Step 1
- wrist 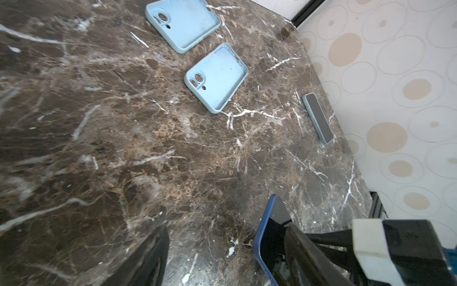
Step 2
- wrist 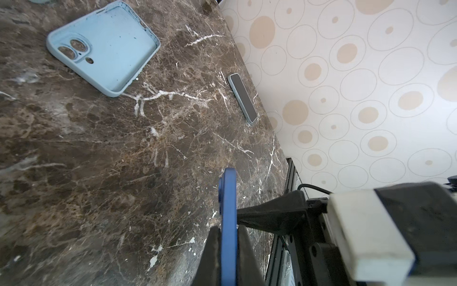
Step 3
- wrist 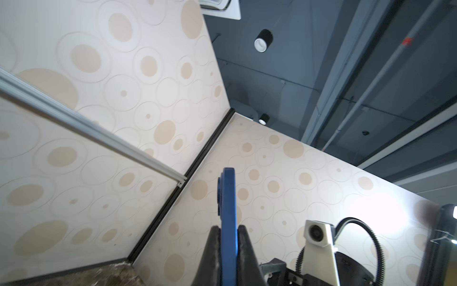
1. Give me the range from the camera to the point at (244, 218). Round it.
78 centimetres.
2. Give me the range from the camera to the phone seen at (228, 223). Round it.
8 centimetres.
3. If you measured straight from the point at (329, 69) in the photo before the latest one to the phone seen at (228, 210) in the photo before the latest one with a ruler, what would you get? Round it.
70 centimetres.
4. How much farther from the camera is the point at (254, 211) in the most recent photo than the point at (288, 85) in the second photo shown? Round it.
11 centimetres.
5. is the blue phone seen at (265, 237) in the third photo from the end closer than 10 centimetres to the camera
Nope.
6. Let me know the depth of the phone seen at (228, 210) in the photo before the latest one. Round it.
8 centimetres.
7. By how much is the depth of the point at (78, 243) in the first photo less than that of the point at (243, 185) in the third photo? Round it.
71 centimetres.
